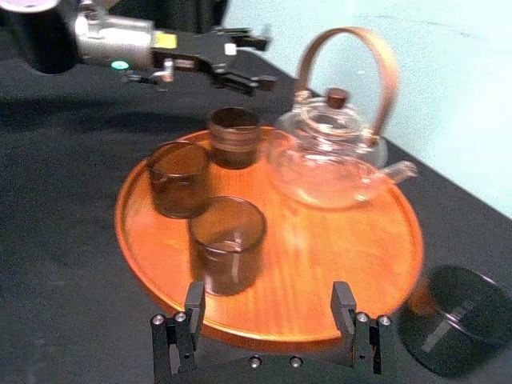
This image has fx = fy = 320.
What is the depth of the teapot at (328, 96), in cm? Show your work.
Physical size ~ 18.7 cm
Endpoints: (318, 37), (349, 205)
Size in pixels = sqrt((349 - 318)**2 + (205 - 37)**2) = 171 px
Depth = focal length * physical size / size in pixels = 320 * 18.7 / 171 = 35.0 cm
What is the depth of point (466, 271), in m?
0.255
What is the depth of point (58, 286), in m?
0.268
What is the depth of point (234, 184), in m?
0.397
